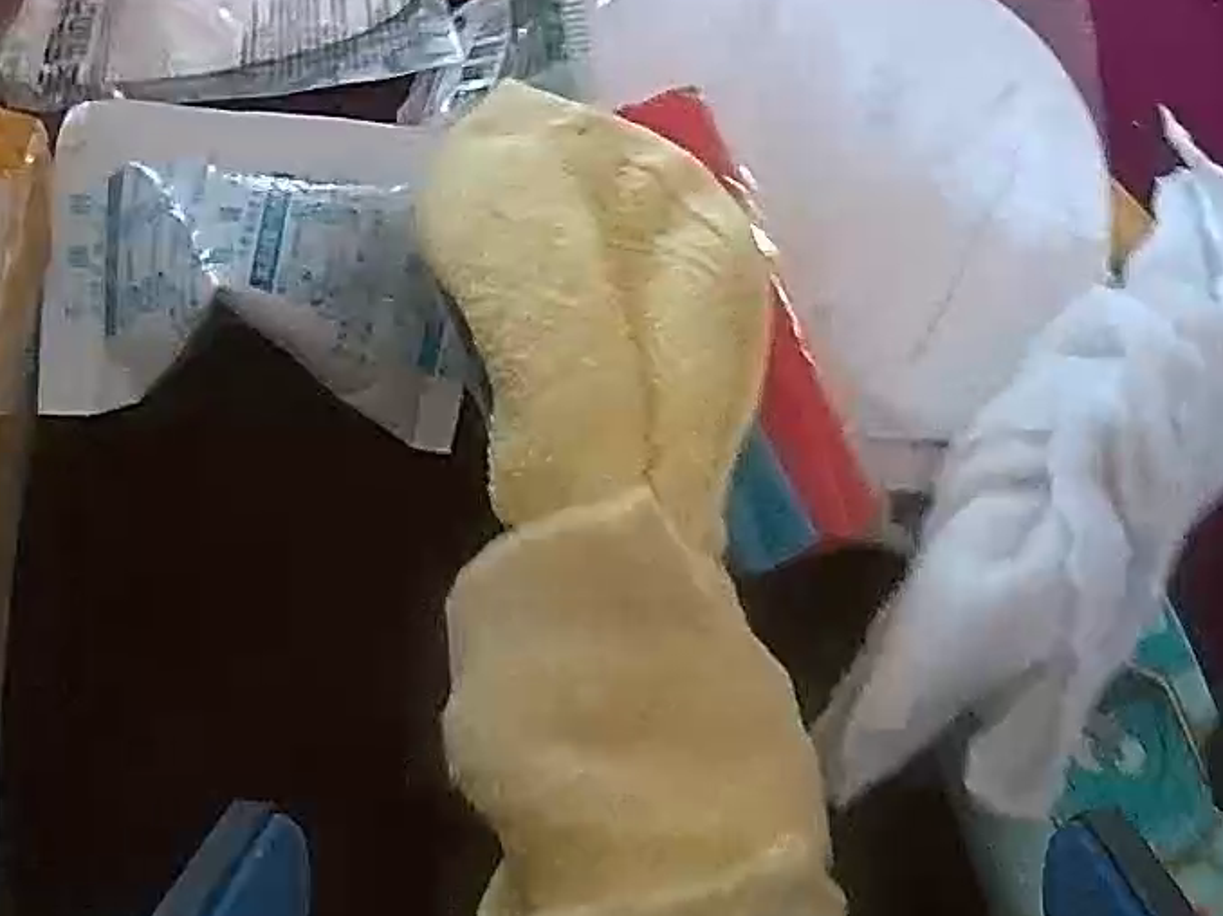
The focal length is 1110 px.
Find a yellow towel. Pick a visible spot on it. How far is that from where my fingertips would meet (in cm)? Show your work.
Where the fingertips would meet: at (673, 802), depth ≈ 13.1 cm
Yellow towel: at (626, 738), depth ≈ 13.6 cm
Forward = object depth - fingertip depth = 13.6 - 13.1 = 0.5 cm
Right of the fingertips ≈ -0.6 cm
Down from the fingertips ≈ -0.7 cm
Straight-line distance = √(forward² + right² + down²) = √(0.5² + (-0.6)² + (-0.7)²) = 1.0 cm
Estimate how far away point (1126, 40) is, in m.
0.378
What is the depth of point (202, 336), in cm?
17.7
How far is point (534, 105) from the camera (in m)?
0.172
